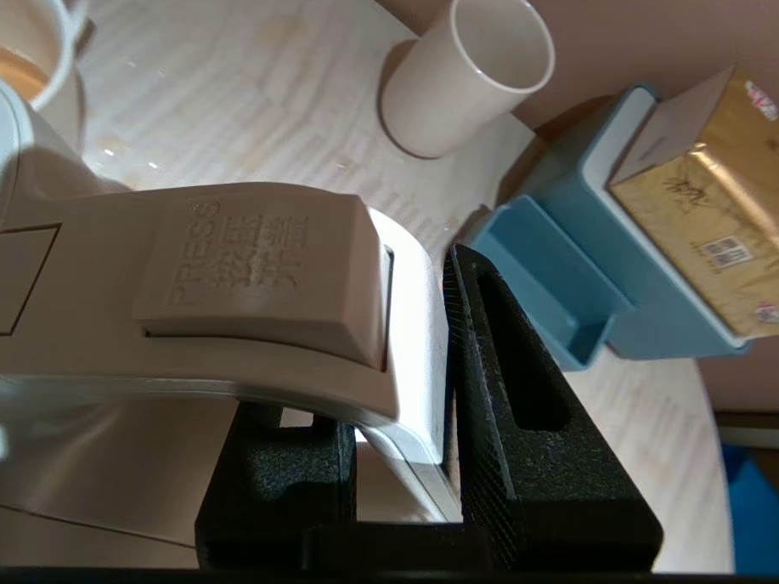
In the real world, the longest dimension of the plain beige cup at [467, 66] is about 4.6 inches.
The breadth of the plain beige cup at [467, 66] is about 2.6 inches.
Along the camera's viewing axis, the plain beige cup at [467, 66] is 11.8 inches out.
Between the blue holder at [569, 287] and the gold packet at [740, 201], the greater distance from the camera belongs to the blue holder.
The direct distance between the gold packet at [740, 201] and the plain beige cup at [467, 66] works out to 6.4 inches.
